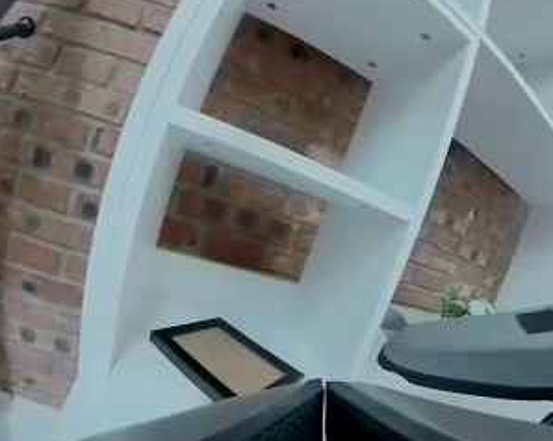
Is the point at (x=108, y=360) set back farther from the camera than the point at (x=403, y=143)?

No.

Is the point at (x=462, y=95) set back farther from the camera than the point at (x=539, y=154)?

No.

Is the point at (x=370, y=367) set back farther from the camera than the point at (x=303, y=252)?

No.

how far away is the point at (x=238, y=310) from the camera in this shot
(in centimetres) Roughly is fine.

47

